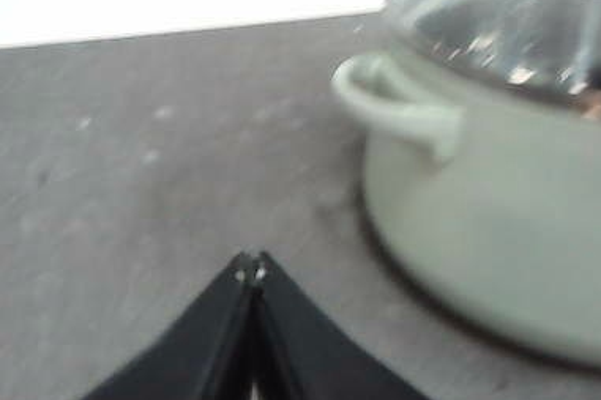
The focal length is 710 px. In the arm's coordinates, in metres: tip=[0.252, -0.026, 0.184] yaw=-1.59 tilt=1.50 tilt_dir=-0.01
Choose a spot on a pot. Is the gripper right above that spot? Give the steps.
Pot: at (540, 227)
Going straight down, the gripper lands: below the image
Gap right in the image ≈ 0.118 m
Gap up in the image ≈ 0.147 m
Image right, in the arm's axes = (cos(yaw), sin(yaw)) = (cos(-1.59), sin(-1.59)) = (-0.019, -1.000)
Image up, in the arm's axes = (-sin(yaw), cos(yaw)) = (1.000, -0.019)
Move = gap right · image right + gap up · image up = 0.118 · (-0.019, -1.000) + 0.147 · (1.000, -0.019) = (0.145, -0.121) m
Goal = tip + move = (0.252, -0.026) + (0.145, -0.121) = (0.397, -0.147) m
Length of the move = √(0.145² + (-0.121)²) = 0.189 m
Lined up (within 0.02 m)? 0.189 ≥ 0.02, so no
